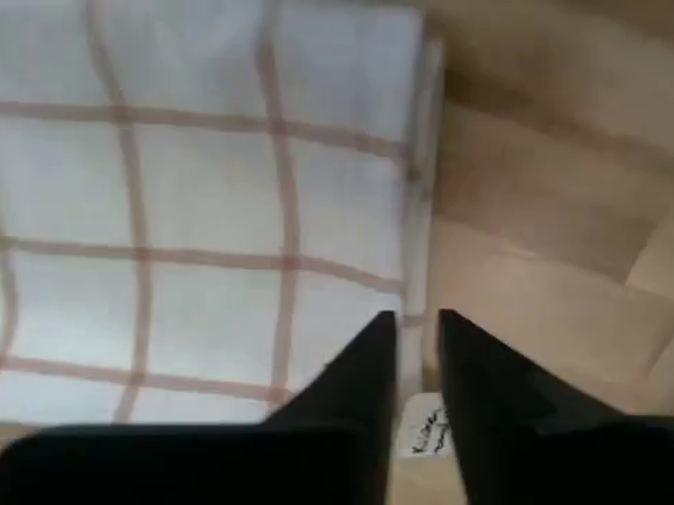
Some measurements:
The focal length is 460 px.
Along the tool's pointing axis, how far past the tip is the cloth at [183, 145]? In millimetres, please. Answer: About 86 millimetres, forward only.
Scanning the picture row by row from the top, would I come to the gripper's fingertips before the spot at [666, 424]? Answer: Yes.
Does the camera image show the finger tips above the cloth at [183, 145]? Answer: No.
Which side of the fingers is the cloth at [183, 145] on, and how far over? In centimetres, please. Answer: My estimate is 8.7 centimetres to the left.
